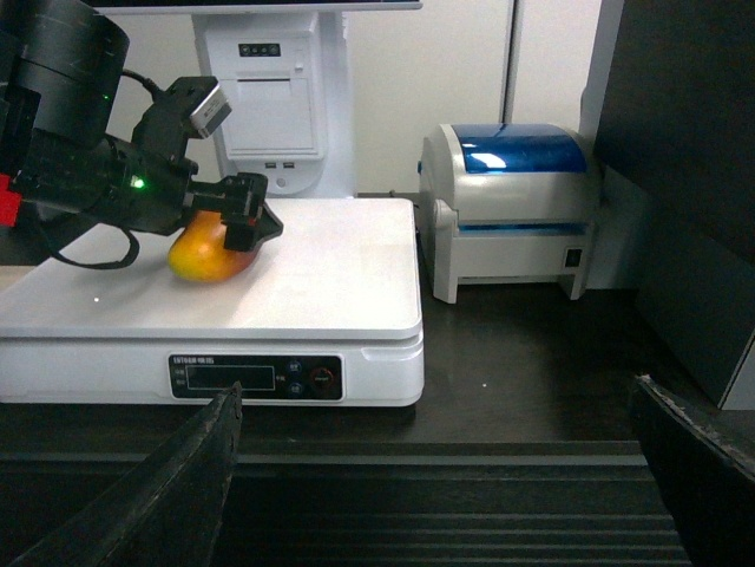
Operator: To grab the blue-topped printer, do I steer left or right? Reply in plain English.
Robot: The side of the gripper that the blue-topped printer is on is the right.
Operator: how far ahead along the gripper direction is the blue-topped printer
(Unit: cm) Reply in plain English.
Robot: The approach-axis offset between the TCP and the blue-topped printer is 38.8 centimetres.
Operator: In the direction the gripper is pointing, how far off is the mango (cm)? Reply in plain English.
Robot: Along the tool axis, the mango sits beyond the tool tip by 25.9 centimetres.
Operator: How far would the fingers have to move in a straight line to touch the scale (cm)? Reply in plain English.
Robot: Measured from the fingertips, the scale is 27.4 centimetres away.
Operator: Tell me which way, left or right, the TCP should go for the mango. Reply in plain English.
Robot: With respect to the fingers, the mango is located on the left.
